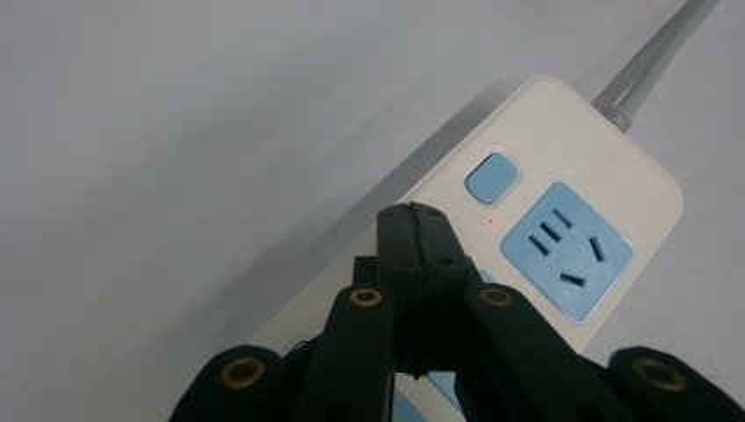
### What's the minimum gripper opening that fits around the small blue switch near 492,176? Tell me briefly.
Close to 0.4 inches.

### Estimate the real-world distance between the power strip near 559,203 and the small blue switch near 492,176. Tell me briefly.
About 0.9 inches apart.

